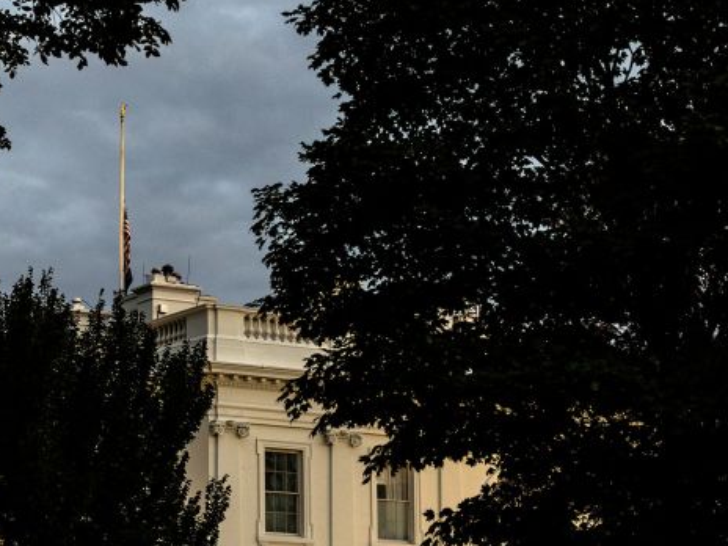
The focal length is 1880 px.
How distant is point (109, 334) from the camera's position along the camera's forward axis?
30535mm

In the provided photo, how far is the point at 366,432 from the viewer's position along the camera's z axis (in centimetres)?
4862

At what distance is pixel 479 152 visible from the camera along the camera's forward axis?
16.9 meters

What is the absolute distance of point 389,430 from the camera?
17.7 m

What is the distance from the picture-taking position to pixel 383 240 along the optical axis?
1711 centimetres

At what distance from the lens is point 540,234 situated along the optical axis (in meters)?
16.4

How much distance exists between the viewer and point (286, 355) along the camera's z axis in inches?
1863

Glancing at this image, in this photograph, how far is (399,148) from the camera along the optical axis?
1672cm

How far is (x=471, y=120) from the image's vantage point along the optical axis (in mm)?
17196
